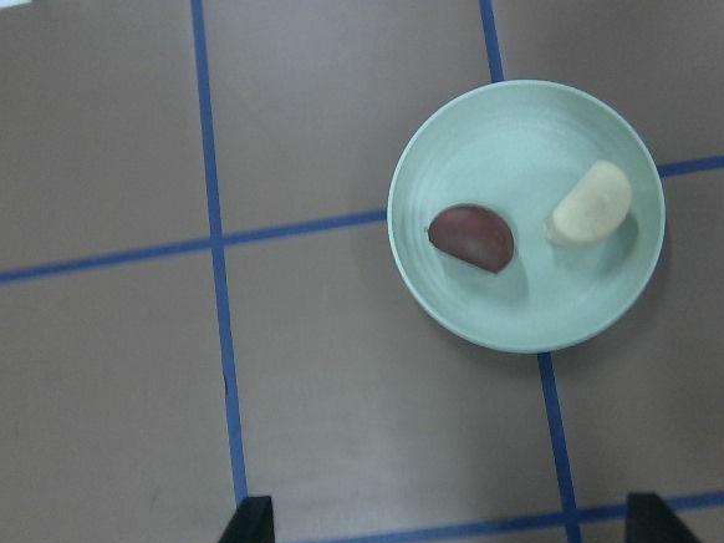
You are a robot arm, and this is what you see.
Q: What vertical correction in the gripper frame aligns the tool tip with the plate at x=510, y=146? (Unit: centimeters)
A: 14.6 centimeters up
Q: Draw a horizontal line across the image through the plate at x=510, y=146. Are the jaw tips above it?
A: no
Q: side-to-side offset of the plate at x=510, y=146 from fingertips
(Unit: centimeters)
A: 7.2 centimeters right
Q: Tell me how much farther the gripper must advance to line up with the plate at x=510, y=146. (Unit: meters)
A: 0.303 meters
